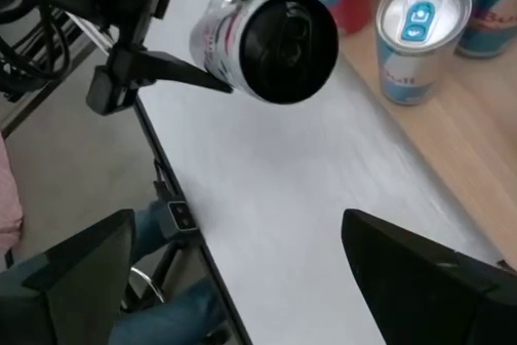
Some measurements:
[request] Which way would you flick the blue Red Bull can near (505, 0), right or left from the camera's view, to widen its gap to the white can near (277, 66)?
[reply] right
[request] Starting at the white can near (277, 66) in the picture, which horizontal direction leads away from the blue Red Bull can near (505, 0), right or left?
[reply] left
[request] With y pointing up, when moving the mouse from the blue Red Bull can near (505, 0) to the white can near (277, 66), is the vertical offset negative or positive?
[reply] negative
